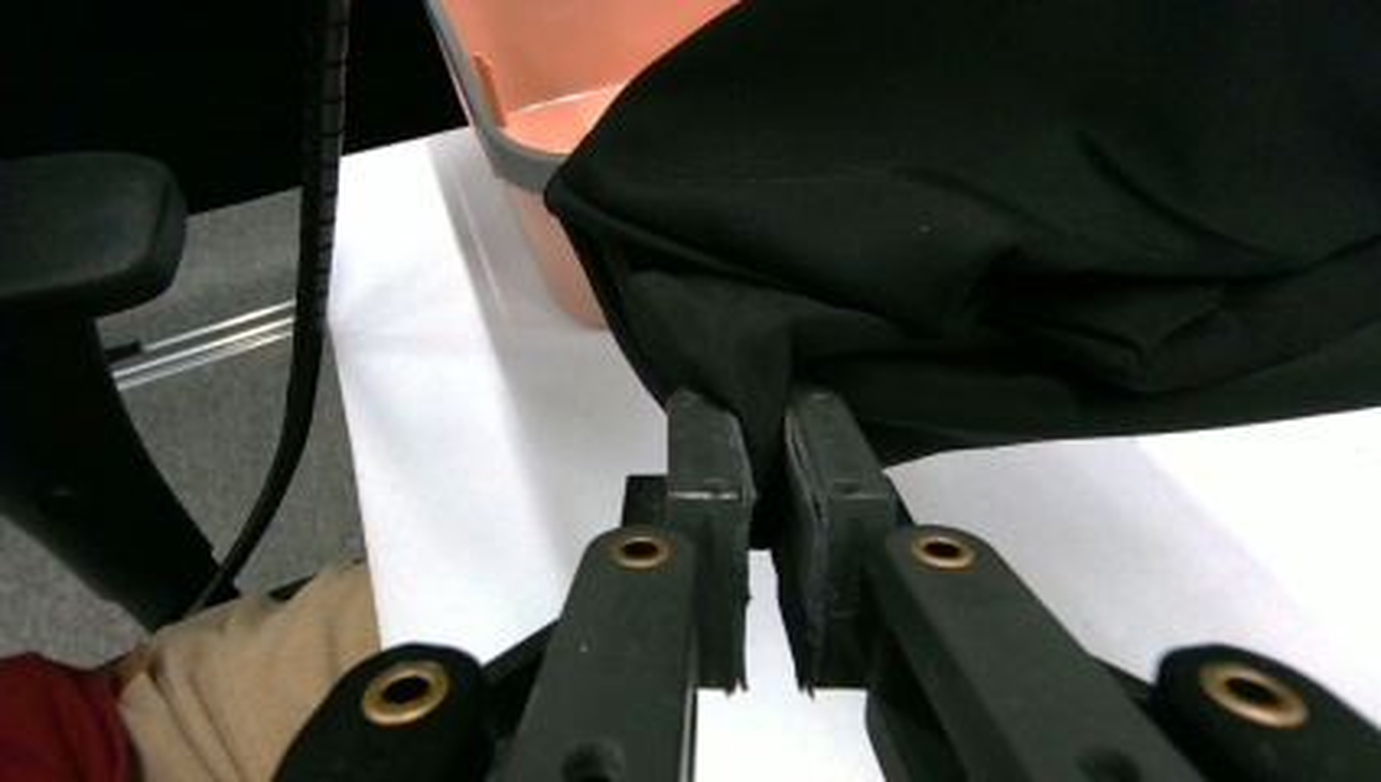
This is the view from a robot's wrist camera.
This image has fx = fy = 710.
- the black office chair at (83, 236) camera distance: 26.1 centimeters.
